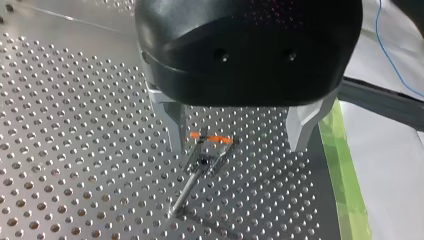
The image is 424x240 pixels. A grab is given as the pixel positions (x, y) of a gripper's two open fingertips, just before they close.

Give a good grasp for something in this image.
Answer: [[159, 149], [251, 168]]

